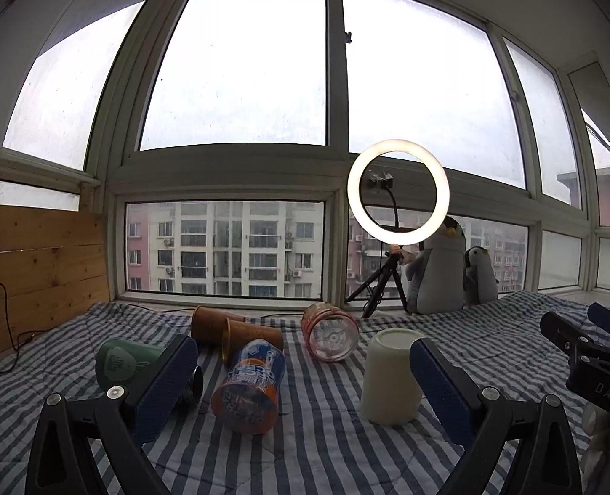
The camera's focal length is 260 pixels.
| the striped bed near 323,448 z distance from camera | 19.1 cm. |
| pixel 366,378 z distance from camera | 25.3 cm. |
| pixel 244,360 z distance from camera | 26.3 cm. |
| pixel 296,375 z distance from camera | 33.9 cm. |
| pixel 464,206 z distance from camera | 72.6 cm. |
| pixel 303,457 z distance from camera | 17.7 cm. |
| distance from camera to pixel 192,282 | 73.9 cm. |
